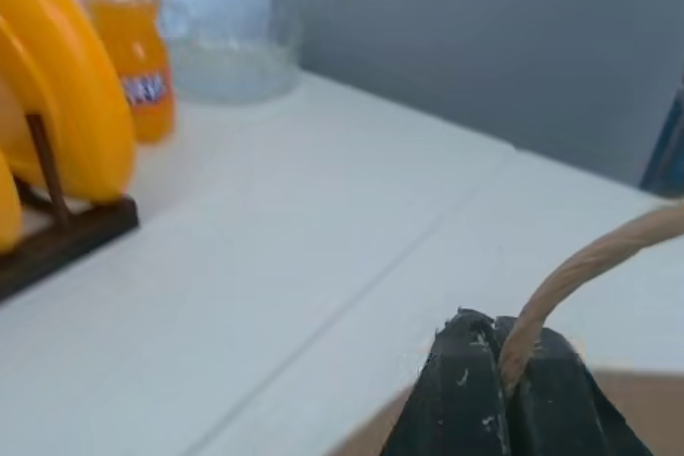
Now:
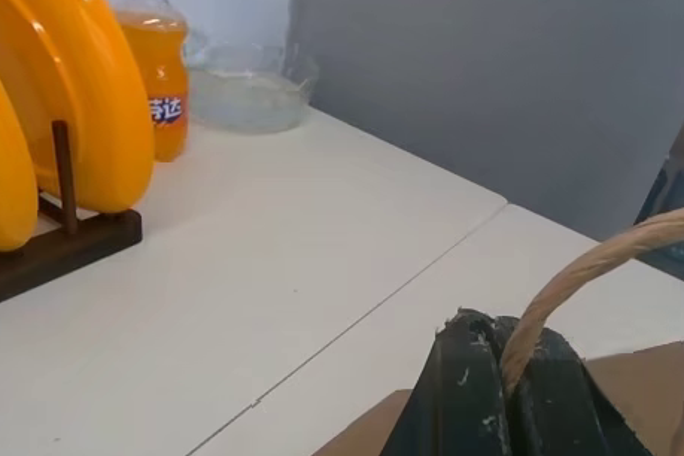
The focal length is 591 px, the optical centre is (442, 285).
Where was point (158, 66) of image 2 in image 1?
[134, 43]
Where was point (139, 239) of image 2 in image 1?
[134, 225]
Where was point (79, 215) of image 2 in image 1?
[69, 206]
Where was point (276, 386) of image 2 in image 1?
[285, 363]
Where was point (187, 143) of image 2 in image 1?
[175, 121]
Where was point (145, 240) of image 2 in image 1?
[140, 226]
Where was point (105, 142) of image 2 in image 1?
[82, 129]
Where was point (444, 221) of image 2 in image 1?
[448, 176]
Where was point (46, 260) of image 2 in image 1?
[42, 256]
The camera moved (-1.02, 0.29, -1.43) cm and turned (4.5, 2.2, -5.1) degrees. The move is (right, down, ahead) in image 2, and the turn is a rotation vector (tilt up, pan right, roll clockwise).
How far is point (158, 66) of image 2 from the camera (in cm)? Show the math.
In image 1: (134, 43)
Lens distortion: small
Without the rotation = (134, 43) rotated by (-4.5, -2.2, 5.1) degrees = (135, 65)
Shift in x = 135 − 158 = -23 px
Pixels from centre = 135 − 442 = -307 px
Depth = (focal length × move right − pixels from centre × move ahead) / shift = (591 × (-1.02) − (-307) × (-1.43)) / (-23) = (-602.82 − 439.01) / (-23) = -1041.83 / (-23) = 45.3 cm
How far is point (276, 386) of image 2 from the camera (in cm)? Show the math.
In image 1: (285, 363)
Lens distortion: small
Without the rotation = (285, 363) rotated by (-4.5, -2.2, 5.1) degrees = (250, 396)
Shift in x = 250 − 276 = -26 px
Pixels from centre = 250 − 442 = -192 px
Depth = (focal length × move right − pixels from centre × move ahead) / shift = (591 × (-1.02) − (-192) × (-1.43)) / (-26) = (-602.82 − 274.56) / (-26) = -877.38 / (-26) = 33.7 cm
